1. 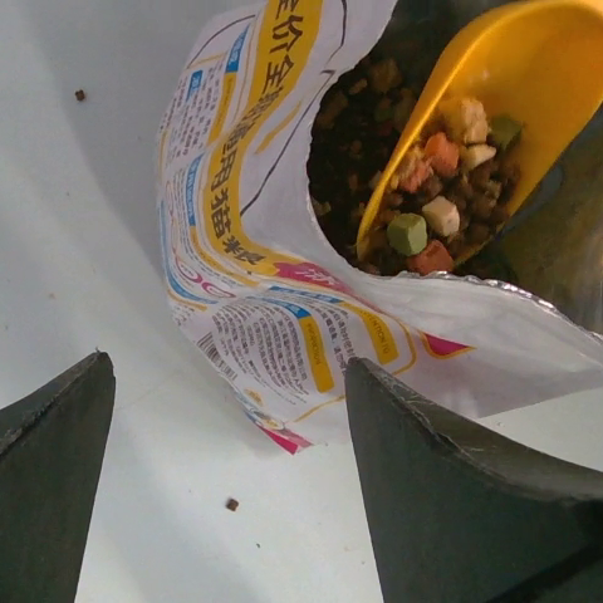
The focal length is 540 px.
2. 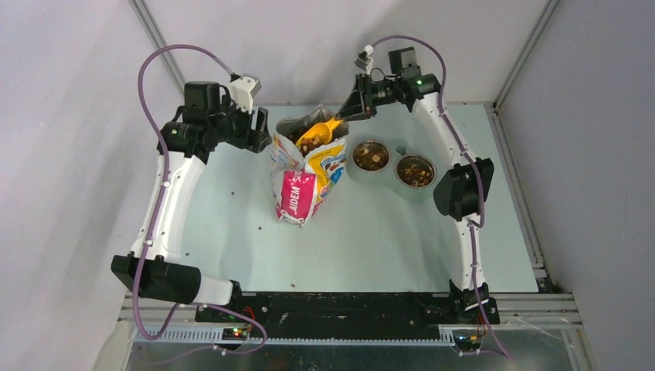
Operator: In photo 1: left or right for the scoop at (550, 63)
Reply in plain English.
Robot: Going by the photo, right.
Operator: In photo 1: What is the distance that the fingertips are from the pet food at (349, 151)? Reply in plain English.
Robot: About 0.245 m straight-line.
